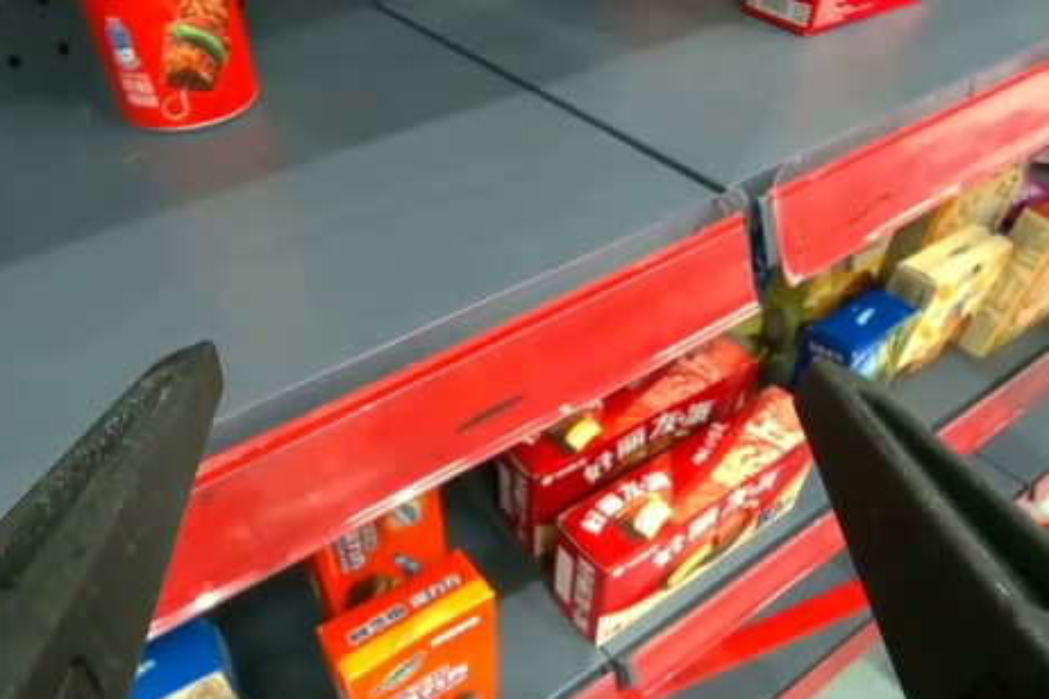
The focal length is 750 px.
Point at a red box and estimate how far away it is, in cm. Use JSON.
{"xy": [689, 507], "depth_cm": 54.4}
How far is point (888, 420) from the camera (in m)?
0.106
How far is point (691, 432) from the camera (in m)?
0.650
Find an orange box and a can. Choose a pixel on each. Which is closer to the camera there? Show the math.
Orange box: pixel (412, 643), depth ≈ 42.4 cm
Can: pixel (169, 41), depth ≈ 31.0 cm
Comparison: 31.0 < 42.4
Answer: can
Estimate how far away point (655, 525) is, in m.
0.535
